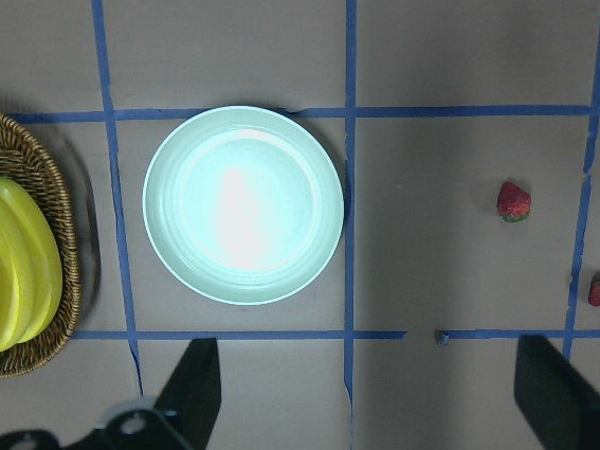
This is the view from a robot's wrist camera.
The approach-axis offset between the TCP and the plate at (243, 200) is 34 centimetres.
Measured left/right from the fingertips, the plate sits 11 centimetres left.
